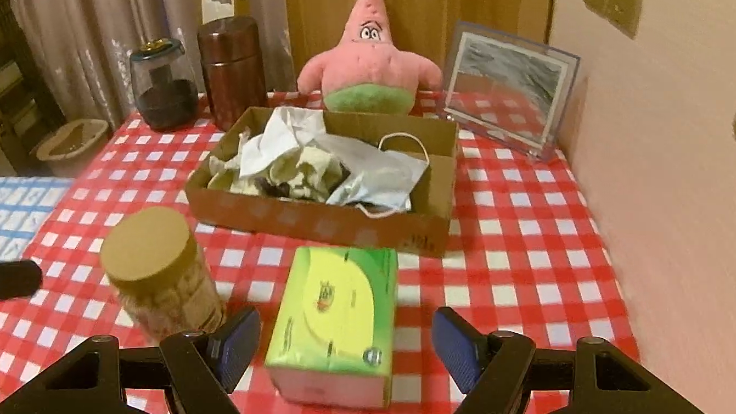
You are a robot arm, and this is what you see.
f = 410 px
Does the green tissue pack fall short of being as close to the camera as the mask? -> no
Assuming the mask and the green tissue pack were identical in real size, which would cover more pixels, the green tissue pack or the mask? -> the green tissue pack
